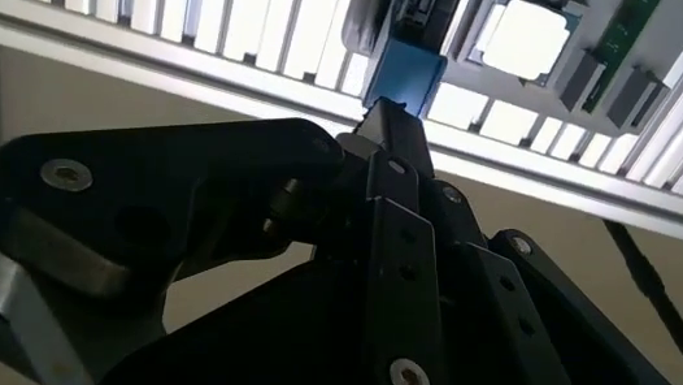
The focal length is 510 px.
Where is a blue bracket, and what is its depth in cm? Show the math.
Pixel: (407, 77)
Edges: (375, 69), (434, 92)
Size in the image = √((434 - 375)² + (92 - 69)²) = 63 px
Physical size ≈ 2.1 cm
Distance = focal length · physical size / size in the image = 510 · 2.1 / 63 = 17.0 cm
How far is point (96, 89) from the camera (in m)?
1.230
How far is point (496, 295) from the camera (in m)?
0.084
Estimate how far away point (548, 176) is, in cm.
38.6
